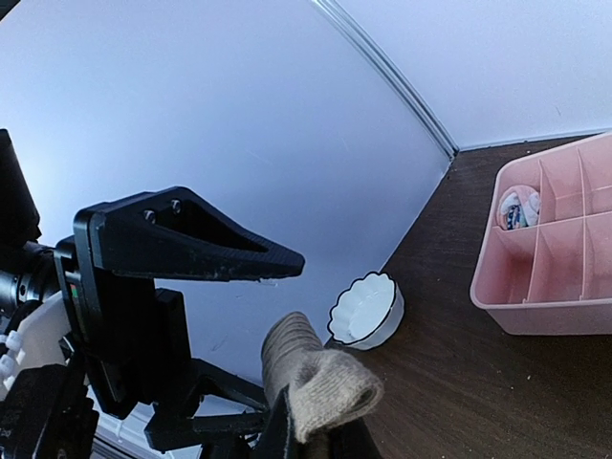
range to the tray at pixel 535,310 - 9.8 in
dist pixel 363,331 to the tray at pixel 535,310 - 12.2 in
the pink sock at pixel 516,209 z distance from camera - 13.2 in
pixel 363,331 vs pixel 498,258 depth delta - 6.5 in
